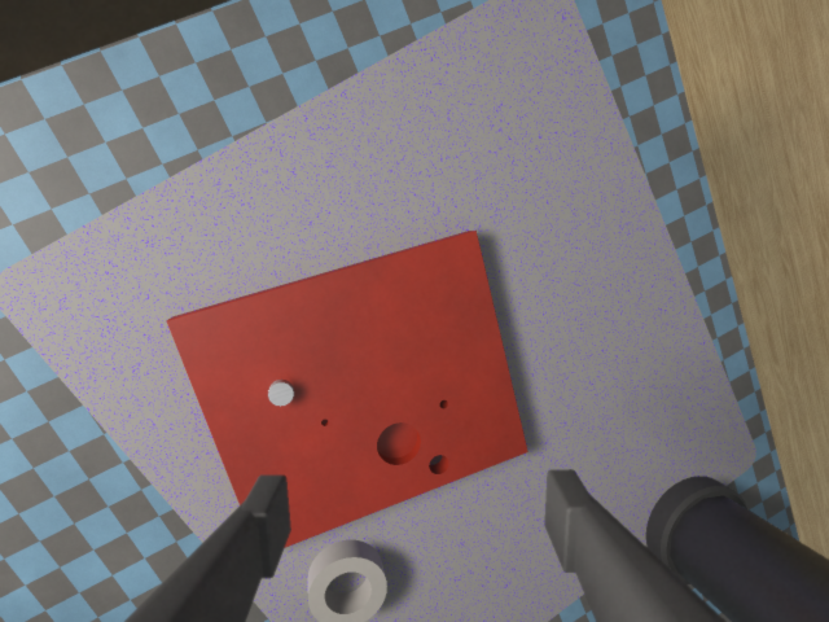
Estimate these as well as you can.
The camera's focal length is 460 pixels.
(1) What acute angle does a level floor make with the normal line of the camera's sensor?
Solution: about 74 degrees
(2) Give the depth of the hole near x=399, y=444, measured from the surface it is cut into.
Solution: about 0.010 m
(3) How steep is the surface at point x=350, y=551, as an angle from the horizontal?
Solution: about 89 degrees
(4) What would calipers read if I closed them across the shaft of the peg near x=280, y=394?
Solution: about 0.015 m
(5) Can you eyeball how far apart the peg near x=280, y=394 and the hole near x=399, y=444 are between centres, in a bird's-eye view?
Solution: about 0.087 m
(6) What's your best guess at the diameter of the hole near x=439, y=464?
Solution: about 0.015 m
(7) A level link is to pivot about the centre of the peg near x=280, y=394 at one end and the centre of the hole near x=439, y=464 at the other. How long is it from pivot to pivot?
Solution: about 0.120 m
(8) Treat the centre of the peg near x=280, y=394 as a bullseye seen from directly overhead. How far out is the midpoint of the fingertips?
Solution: about 0.052 m
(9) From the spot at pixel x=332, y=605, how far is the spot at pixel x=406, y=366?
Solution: about 0.177 m
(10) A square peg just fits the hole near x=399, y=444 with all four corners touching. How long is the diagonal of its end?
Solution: about 0.030 m
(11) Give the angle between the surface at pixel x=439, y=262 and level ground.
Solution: about 0 degrees
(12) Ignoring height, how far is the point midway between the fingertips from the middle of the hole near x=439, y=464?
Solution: about 0.111 m
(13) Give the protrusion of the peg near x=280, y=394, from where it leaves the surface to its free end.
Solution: about 0.007 m
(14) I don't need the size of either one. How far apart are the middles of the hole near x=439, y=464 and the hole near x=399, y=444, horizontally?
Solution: about 0.034 m
